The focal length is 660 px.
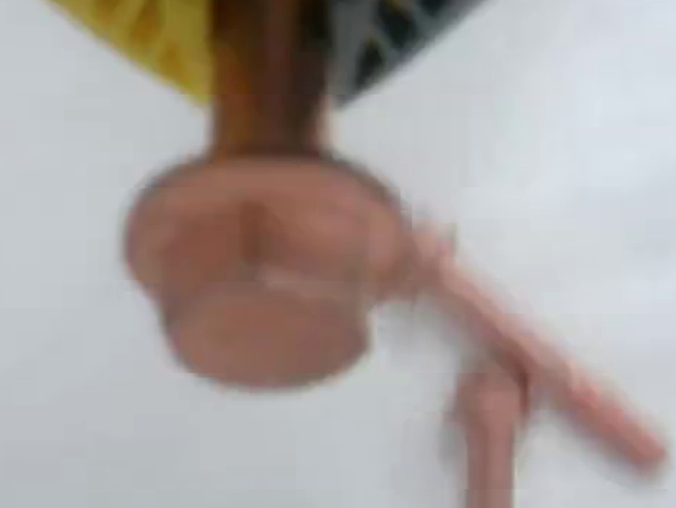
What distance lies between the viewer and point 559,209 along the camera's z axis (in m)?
0.308

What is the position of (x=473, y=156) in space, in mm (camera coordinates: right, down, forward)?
(62, -45, 307)

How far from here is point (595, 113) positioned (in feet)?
1.016

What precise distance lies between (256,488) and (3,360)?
5.13 inches

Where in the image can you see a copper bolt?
[261,270]

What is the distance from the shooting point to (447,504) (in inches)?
12.00

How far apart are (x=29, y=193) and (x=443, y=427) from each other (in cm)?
21.8

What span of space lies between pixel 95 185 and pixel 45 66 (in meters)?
0.062

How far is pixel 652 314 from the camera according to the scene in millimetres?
309

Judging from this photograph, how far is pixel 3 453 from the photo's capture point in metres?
0.296

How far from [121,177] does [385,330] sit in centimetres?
14.1

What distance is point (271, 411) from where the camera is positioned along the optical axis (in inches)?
11.87

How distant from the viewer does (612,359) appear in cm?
30.8

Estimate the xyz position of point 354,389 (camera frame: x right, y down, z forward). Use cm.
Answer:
(0.7, 6.1, 30.3)

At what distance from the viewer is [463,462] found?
0.305 meters
